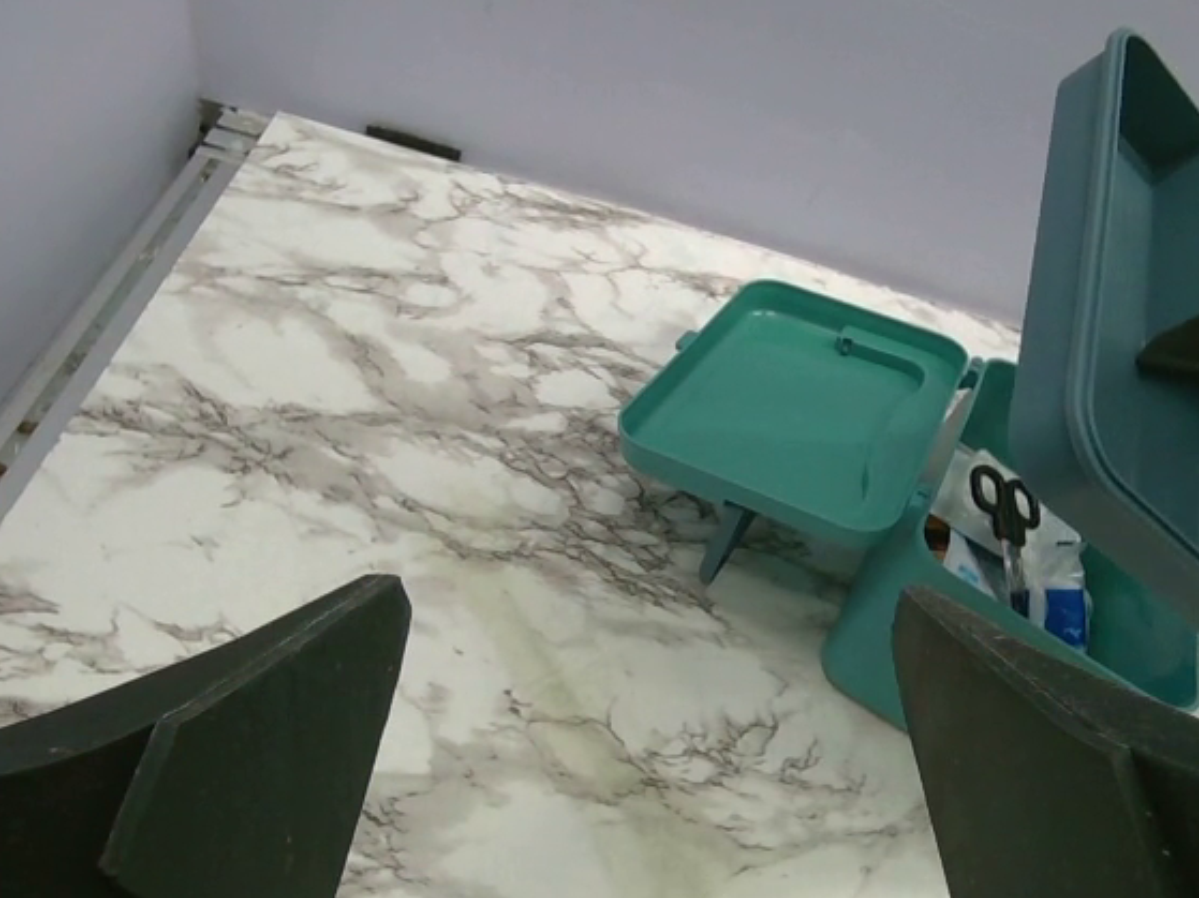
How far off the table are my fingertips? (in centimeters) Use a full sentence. The tool tip's height over the table is 26.7 cm.
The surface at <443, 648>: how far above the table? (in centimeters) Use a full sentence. Relative to the table, the height of the surface at <443, 648> is 0.0 cm.
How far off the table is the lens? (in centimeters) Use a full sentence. The lens's height over the table is 38.7 cm.
